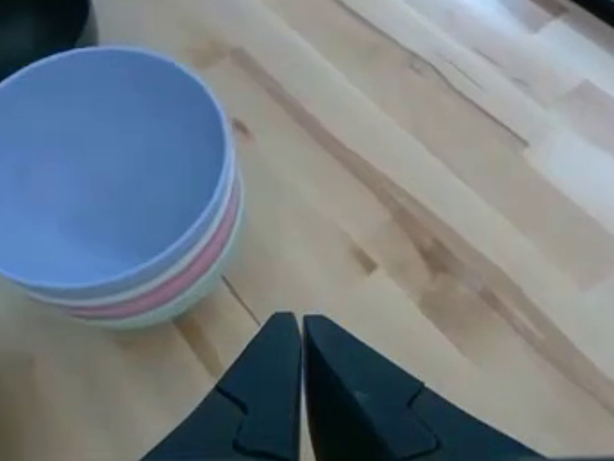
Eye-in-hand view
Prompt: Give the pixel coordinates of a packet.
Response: This photo doesn't show any packet.

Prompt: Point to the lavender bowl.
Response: (86, 161)

